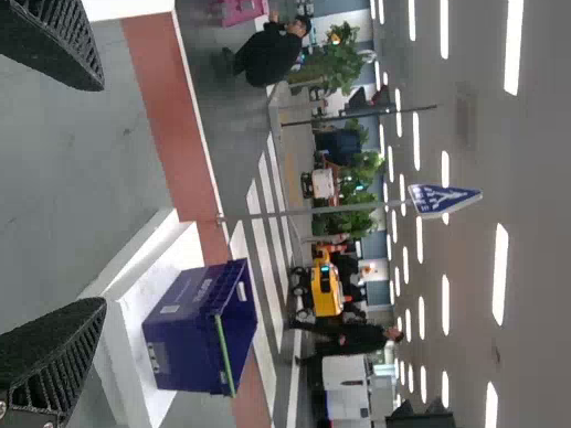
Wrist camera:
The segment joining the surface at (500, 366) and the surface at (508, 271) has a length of 1.43 metres.
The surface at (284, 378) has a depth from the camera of 5.87 metres.
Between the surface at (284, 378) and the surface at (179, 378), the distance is 4.36 metres.
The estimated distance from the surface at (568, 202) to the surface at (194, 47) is 3.18 metres.
